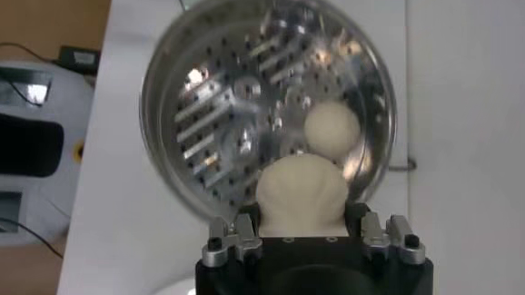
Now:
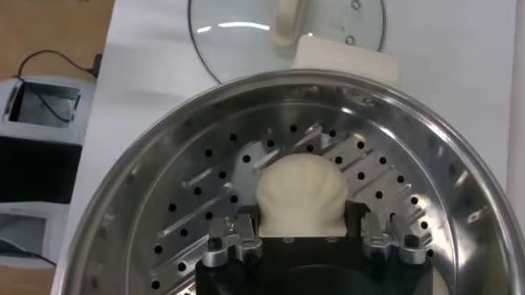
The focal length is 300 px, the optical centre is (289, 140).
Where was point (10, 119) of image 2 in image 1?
out of view
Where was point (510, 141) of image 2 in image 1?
[409, 72]
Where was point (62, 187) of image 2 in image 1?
[39, 161]
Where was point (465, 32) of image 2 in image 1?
[374, 0]
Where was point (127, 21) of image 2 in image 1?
out of view
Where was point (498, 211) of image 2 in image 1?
[379, 60]
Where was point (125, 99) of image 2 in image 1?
[131, 44]
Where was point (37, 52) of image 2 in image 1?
out of view
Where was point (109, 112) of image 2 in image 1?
[118, 53]
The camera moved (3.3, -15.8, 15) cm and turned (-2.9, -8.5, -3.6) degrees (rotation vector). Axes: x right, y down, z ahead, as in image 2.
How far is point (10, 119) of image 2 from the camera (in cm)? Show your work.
In image 1: out of view, so can't triangulate
Depth ≈ 87.1 cm
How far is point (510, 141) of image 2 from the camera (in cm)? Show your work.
In image 1: (409, 72)
Lens distortion: small
With the camera's turn undone = (409, 72) rotated by (2.9, 8.5, 3.6) degrees = (471, 60)
Shift in y = 60 - 141 = -81 px
Pixels from centre = 60 - 140 = -80 px
Depth = (focal length × move down - pixels from centre × move ahead) / shift = (300 × (-15.8) - (-80) × 15) / (-81) = (-4740 - (-1200)) / (-81) = -3540 / (-81) = 43.7 cm
